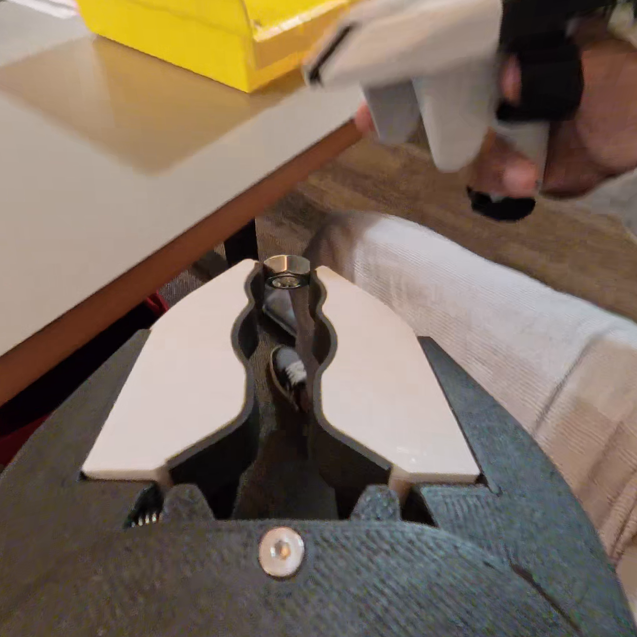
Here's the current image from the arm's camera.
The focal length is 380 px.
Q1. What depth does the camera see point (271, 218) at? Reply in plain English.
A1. 1.295 m or so.

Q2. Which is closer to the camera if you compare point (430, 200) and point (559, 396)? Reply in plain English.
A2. Point (559, 396) is in front.

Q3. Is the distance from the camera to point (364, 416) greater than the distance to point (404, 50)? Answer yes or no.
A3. no

